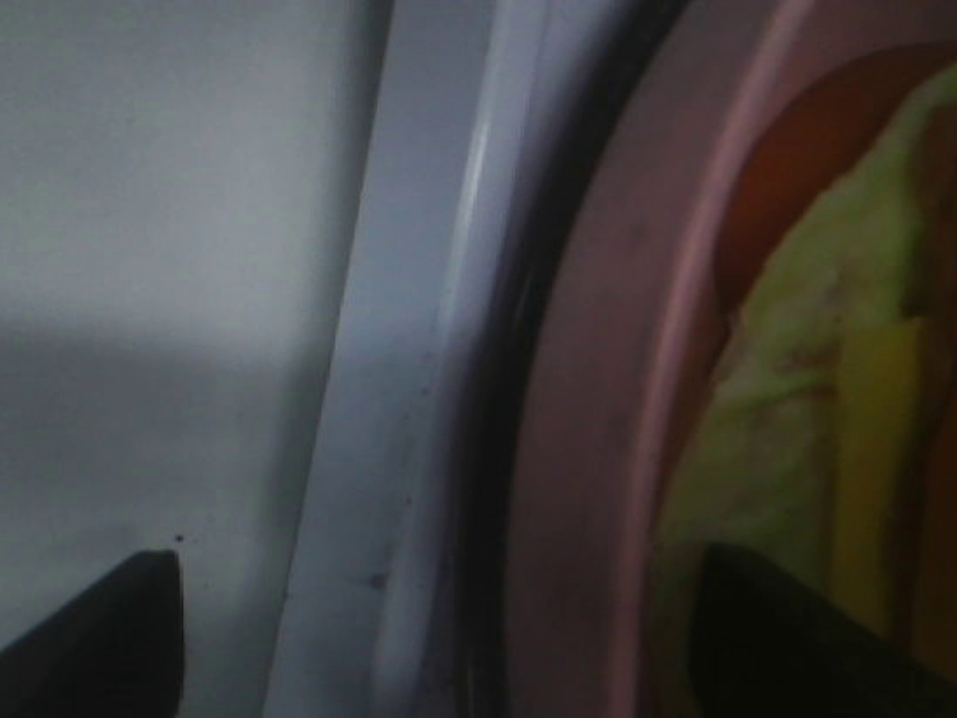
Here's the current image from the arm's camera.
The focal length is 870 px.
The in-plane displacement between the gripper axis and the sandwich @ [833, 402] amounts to 0.054 m to the right and 0.027 m up.
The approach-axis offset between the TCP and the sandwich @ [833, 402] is 0.008 m.
